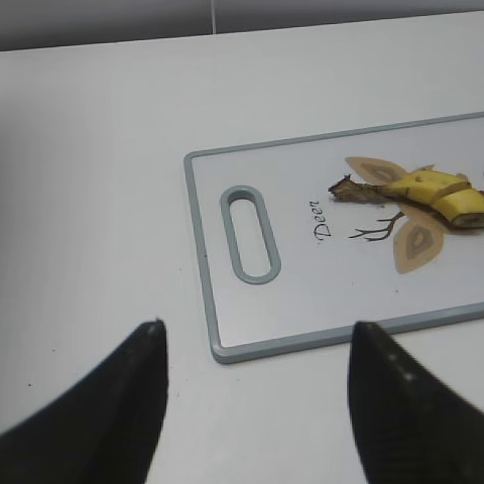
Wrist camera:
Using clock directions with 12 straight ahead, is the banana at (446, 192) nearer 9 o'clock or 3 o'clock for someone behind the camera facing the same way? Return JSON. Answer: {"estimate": "3 o'clock"}
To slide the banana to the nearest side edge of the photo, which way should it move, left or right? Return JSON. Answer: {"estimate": "right"}
